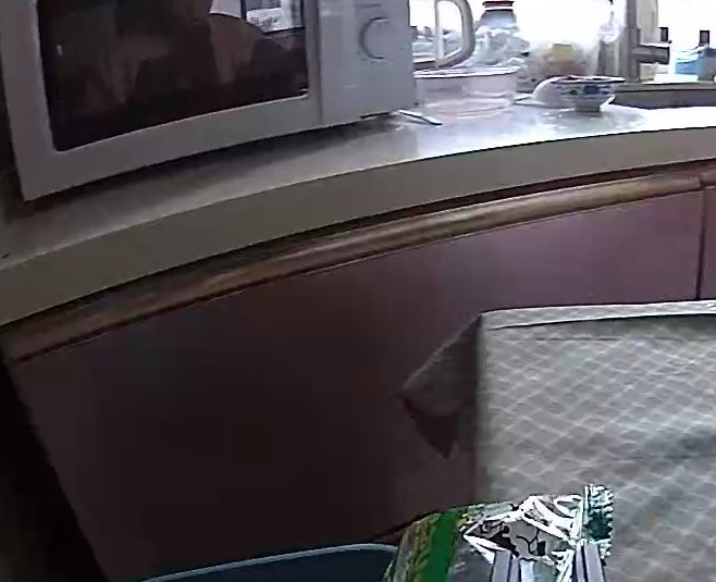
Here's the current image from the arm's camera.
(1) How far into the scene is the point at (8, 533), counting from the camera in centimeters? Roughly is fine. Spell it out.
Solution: forty-five centimetres
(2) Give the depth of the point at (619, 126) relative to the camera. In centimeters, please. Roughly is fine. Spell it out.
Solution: sixty-six centimetres
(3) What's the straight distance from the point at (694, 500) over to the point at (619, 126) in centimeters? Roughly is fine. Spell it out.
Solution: fifty-one centimetres
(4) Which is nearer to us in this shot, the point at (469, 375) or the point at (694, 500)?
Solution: the point at (694, 500)
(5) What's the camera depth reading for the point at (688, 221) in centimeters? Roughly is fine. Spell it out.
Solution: sixty-nine centimetres
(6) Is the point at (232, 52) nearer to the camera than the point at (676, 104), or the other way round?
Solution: the point at (232, 52)
